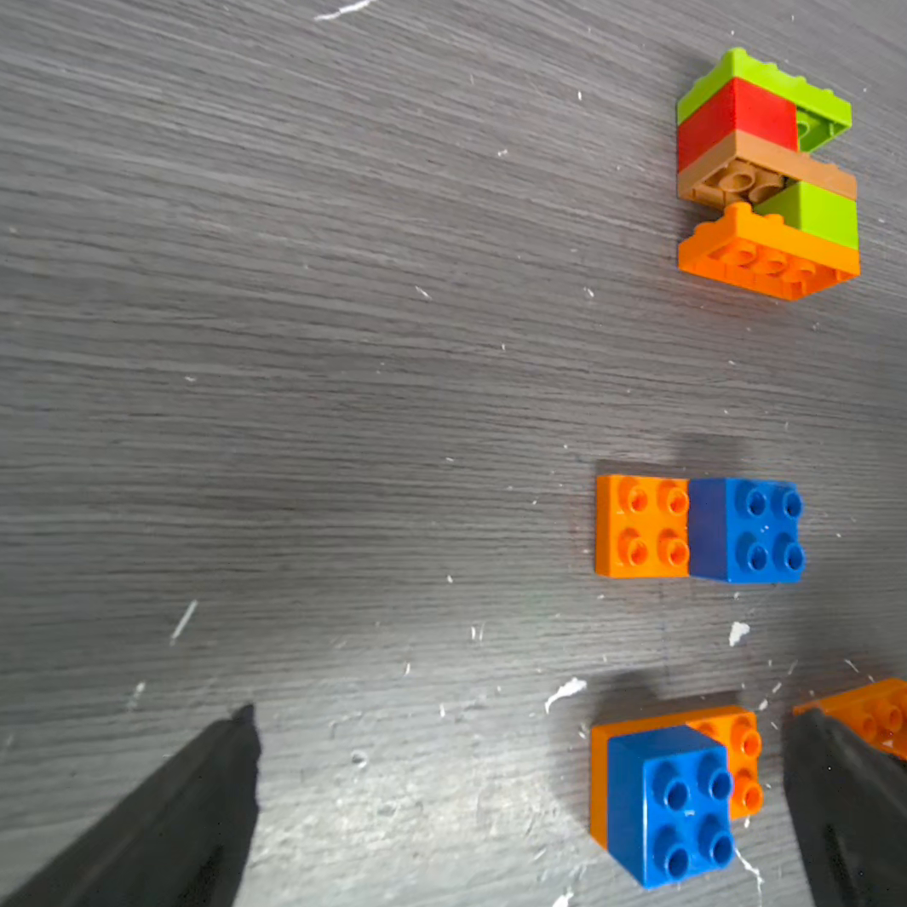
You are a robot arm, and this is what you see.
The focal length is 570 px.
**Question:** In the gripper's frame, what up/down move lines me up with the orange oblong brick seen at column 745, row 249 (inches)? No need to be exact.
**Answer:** Up: 2 inches.

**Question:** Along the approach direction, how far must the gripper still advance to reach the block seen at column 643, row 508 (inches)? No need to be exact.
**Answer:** Approximately 4 inches.

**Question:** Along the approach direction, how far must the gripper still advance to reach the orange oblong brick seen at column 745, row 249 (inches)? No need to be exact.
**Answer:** Approximately 6 inches.

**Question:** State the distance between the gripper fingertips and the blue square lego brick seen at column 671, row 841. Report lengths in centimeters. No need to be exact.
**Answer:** Approximately 9 centimeters.

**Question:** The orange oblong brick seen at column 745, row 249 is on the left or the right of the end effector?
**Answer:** Right.

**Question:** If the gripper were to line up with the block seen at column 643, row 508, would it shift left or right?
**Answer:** Right.

